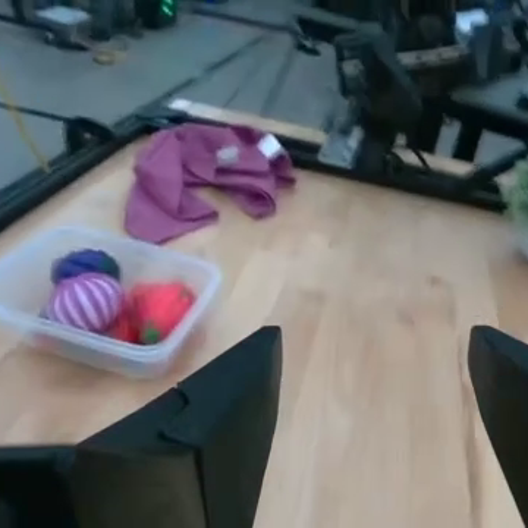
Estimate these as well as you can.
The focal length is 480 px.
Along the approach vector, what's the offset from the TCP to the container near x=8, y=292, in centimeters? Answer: It's 26.0 cm.
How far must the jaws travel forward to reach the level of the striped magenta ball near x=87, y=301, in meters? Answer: About 0.227 m.
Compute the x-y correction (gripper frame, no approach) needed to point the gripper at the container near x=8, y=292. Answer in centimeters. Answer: Move the gripper 28.2 cm left and 9.5 cm down.
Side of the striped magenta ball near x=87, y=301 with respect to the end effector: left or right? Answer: That's left.
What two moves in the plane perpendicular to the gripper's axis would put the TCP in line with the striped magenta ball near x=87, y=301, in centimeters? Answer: Go 19.8 cm left and 8.8 cm down.
